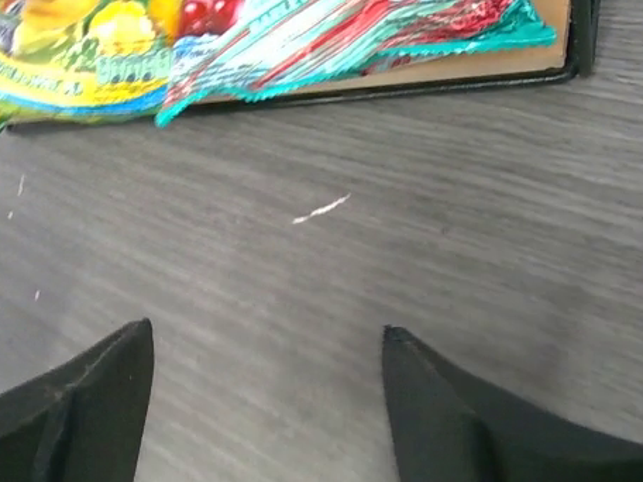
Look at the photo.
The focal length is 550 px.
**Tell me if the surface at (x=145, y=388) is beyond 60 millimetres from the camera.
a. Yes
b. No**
a

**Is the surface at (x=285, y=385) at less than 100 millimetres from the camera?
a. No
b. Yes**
a

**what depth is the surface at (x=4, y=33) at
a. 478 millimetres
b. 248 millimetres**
b

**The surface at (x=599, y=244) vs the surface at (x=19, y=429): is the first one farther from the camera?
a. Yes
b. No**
a

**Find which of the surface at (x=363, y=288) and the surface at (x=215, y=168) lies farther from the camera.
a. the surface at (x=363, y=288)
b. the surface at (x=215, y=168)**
b

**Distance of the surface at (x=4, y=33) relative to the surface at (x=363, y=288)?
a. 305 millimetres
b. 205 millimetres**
b

